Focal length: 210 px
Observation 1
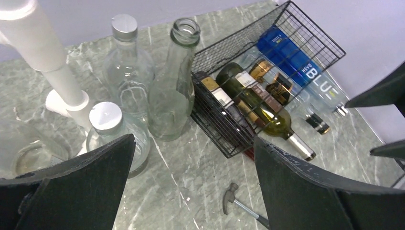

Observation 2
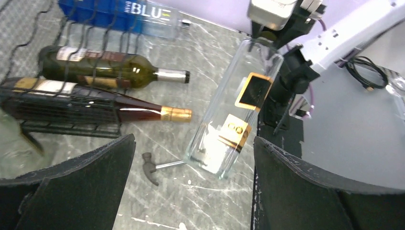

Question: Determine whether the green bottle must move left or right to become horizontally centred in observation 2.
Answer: right

